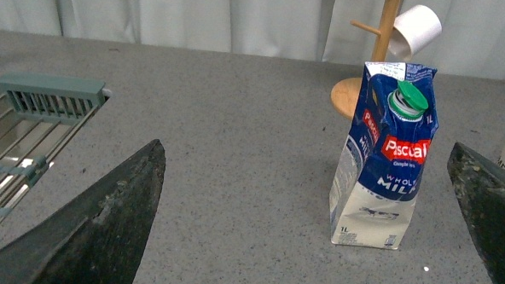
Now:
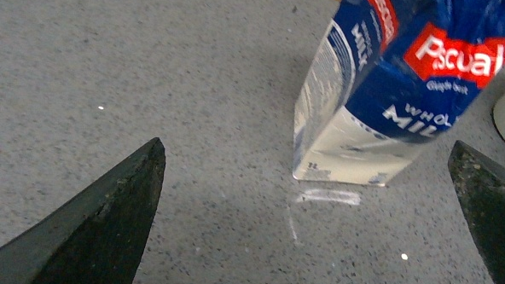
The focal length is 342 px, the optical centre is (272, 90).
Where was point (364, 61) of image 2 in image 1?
[366, 156]
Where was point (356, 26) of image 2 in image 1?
[361, 137]
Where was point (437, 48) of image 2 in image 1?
[393, 145]
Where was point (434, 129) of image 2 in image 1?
[403, 187]
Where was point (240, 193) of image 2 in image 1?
[296, 252]
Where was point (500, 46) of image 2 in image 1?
[423, 143]
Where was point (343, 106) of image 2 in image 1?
[357, 181]
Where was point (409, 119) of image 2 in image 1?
[390, 183]
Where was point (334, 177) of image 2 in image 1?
[360, 240]
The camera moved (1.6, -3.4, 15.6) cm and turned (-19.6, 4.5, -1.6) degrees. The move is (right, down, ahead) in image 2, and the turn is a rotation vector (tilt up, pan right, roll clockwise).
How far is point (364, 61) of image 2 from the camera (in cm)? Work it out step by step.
In image 1: (366, 156)
Lens distortion: small
With the camera's turn undone = (366, 156) rotated by (19.6, -4.5, 1.6) degrees = (337, 40)
Shift in x = 337 - 364 = -27 px
Pixels from centre = 337 - 272 = 65 px
Depth = (focal length * move right - pixels from centre * move ahead) / shift = (342 * 1.6 - 65 * 15.6) / (-27) = (547.2 - 1014) / (-27) = -466.8 / (-27) = 17.3 cm
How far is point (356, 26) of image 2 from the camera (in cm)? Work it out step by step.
In image 1: (361, 137)
Lens distortion: small
With the camera's turn undone = (361, 137) rotated by (19.6, -4.5, 1.6) degrees = (334, 21)
Shift in x = 334 - 356 = -22 px
Pixels from centre = 334 - 272 = 62 px
Depth = (focal length * move right - pixels from centre * move ahead) / shift = (342 * 1.6 - 62 * 15.6) / (-22) = (547.2 - 967.2) / (-22) = -420 / (-22) = 19.1 cm
